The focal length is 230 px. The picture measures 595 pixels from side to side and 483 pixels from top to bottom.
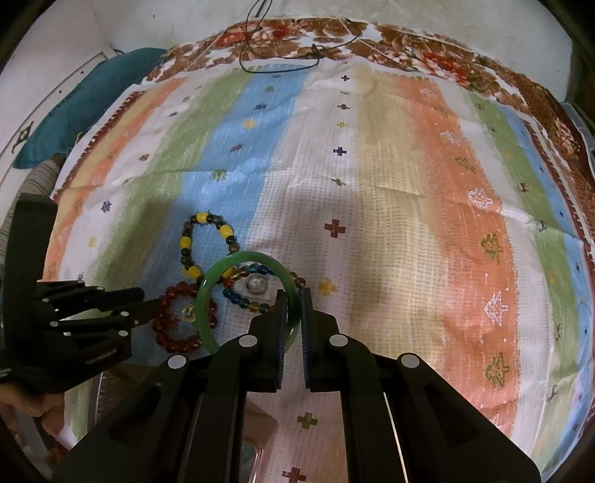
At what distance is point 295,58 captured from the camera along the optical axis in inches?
17.40

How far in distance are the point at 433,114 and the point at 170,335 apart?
0.493m

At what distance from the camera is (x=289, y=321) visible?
117 mm

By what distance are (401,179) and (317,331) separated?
21.4 cm

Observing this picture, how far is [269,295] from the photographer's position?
0.623 ft

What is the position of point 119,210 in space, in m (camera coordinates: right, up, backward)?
(-0.255, 0.047, -0.253)

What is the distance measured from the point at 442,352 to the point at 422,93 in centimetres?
46.0

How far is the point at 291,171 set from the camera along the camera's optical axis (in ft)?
0.818

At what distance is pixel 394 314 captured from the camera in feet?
0.566

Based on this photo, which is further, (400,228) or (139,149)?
(139,149)

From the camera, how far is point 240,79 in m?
0.398

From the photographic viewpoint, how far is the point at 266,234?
21.7 cm

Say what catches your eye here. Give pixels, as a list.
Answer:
- black cord (279, 63)
- teal cushion (74, 112)
- green bangle (253, 256)

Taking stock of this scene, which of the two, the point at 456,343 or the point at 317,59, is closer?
the point at 456,343

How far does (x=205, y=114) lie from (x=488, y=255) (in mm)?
470

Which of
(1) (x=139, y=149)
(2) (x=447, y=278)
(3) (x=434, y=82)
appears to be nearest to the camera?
(2) (x=447, y=278)

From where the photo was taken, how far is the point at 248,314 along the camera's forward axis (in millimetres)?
185

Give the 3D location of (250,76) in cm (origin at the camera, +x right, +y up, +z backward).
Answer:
(-10.2, 36.8, -40.1)
